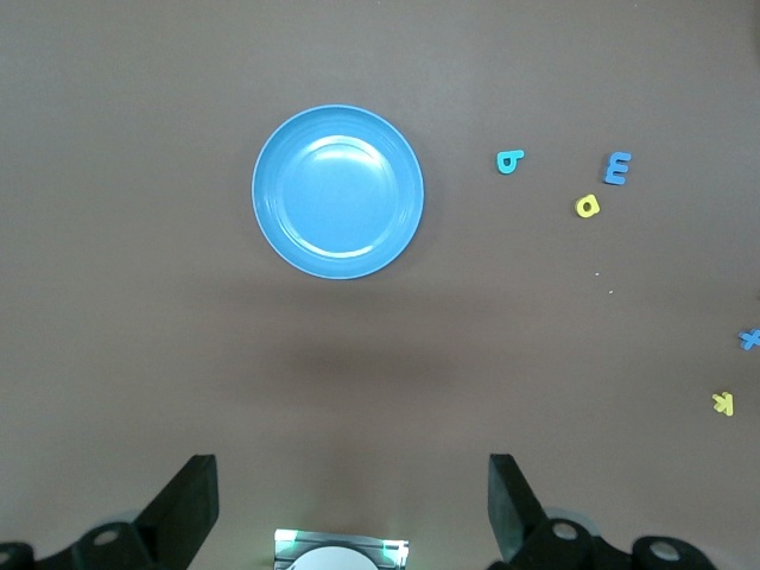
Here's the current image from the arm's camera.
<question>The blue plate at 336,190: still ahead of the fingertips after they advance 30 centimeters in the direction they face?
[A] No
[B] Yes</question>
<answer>[B]</answer>
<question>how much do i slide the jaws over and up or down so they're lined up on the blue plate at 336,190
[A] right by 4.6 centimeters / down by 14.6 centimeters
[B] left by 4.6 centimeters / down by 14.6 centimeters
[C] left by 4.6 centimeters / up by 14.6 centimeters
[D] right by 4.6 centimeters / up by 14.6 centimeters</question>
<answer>[C]</answer>
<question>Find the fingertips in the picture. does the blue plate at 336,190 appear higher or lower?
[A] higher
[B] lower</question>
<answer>[A]</answer>
